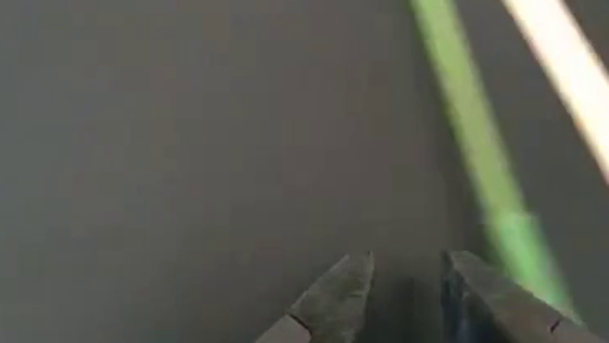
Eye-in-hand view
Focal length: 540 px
- Tell me the distance between the camera and the surface at column 212, row 37. [centimeters] No need to be exact. Don't use digits.
- fourteen centimetres
- Tell me the distance between the camera and the surface at column 162, row 178. [centimeters] No need to be exact. Don't use digits.
- thirteen centimetres
- Tell me the distance between the camera and the surface at column 43, row 73. [centimeters] No need to be exact. Don't use digits.
- fourteen centimetres
